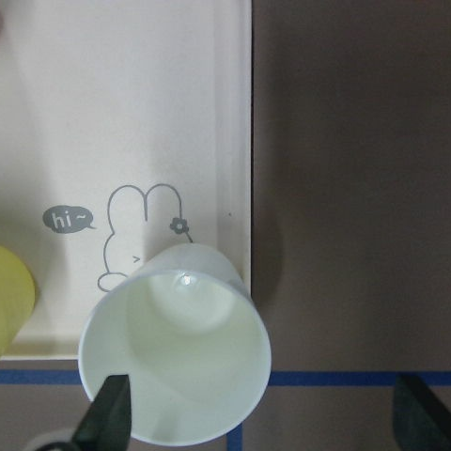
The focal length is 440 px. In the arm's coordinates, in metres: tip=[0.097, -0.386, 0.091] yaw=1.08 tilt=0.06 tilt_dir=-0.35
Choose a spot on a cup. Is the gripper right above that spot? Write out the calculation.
Cup: pixel (180, 328)
Spot straight below the gripper: (263, 361)
Offset right in the image ~ -0.044 m
Offset up in the image ~ -0.020 m (measured in the arm's xy plane; from this camera angle, the point appears above the landing spot)
Image right, in the arm's axes = (cos(yaw), sin(yaw)) = (cos(1.08), sin(1.08)) = (0.471, 0.882)
Image up, in the arm's axes = (-sin(yaw), cos(yaw)) = (-0.882, 0.471)
Move = offset right * image right + offset up * image up = -0.044 * (0.471, 0.882) + (-0.020) * (-0.882, 0.471) = (-0.003, -0.048) m
New position = tip + move = (0.097, -0.386) + (-0.003, -0.048) = (0.094, -0.434) m
Distance to move = sqrt((-0.003)**2 + (-0.048)**2) = 0.048 m
Lined up (within 0.02 m)? 0.048 >= 0.02, so no
